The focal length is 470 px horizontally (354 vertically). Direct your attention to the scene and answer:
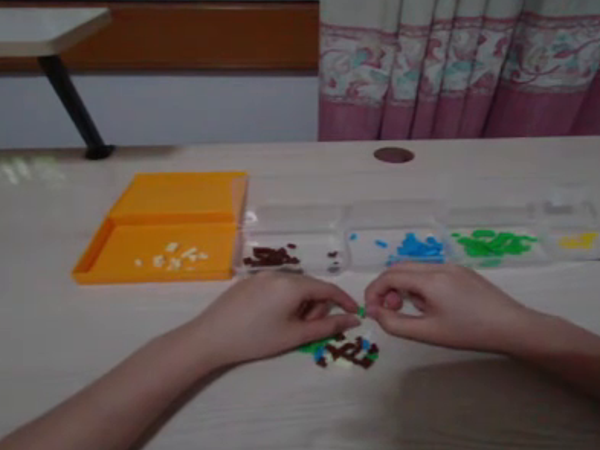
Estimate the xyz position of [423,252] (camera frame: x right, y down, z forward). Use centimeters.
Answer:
(11.5, 3.2, 43.0)

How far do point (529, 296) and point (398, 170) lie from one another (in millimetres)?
255

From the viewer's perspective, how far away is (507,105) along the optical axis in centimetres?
79.0

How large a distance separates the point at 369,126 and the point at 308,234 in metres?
0.415

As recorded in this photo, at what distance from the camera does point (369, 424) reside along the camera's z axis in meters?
0.299

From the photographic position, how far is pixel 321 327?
1.086ft

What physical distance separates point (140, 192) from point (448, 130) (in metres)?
0.546

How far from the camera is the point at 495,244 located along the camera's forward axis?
0.439 m

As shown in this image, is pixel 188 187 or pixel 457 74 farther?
pixel 457 74

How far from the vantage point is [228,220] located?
48.1cm

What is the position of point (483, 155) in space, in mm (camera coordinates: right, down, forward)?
(244, -123, 598)

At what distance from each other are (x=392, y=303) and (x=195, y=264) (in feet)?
0.598

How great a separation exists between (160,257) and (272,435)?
0.219 meters

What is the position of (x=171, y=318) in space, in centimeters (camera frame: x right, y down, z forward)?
(-10.1, 9.7, 39.2)

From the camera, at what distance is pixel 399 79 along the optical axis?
690 mm

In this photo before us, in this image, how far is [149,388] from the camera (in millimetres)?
286

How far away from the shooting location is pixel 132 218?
48.3 cm

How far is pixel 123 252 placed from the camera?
44.3cm

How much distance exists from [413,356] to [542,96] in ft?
2.223
